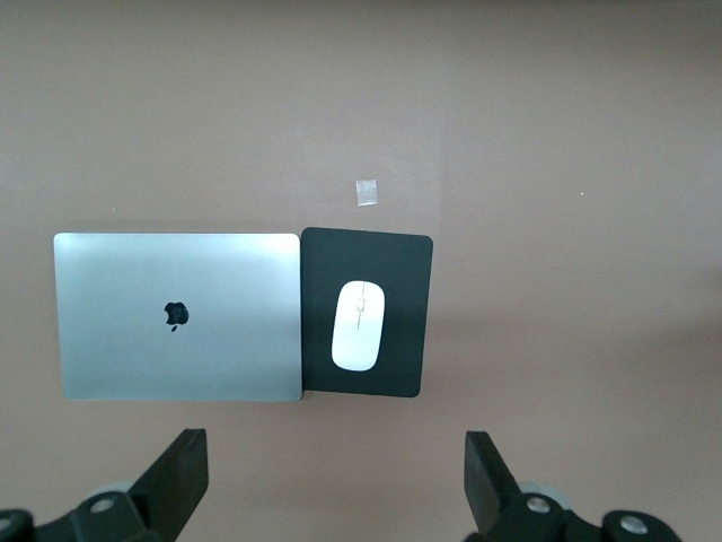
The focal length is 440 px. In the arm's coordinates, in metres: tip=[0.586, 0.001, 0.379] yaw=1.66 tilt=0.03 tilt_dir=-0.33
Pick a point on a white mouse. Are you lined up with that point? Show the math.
White mouse: pixel (359, 324)
Going straight down, the gripper lands at: (360, 290)
Error right in the picture ≈ -0.003 m
Error up in the picture ≈ -0.040 m
Picture right, in the arm's axes = (cos(yaw), sin(yaw)) = (cos(1.66), sin(1.66)) = (-0.089, 0.996)
Picture up, in the arm's axes = (-sin(yaw), cos(yaw)) = (-0.996, -0.089)
Move = error right × picture right + error up × picture up = -0.003 × (-0.089, 0.996) + (-0.040) × (-0.996, -0.089) = (0.040, 0.001) m
Target = tip + move = (0.586, 0.001) + (0.040, 0.001) = (0.626, 0.002) m
Distance to move = √(0.040² + 0.001²) = 0.040 m
Lined up (within 0.02 m)? 0.040 ≥ 0.02, so no
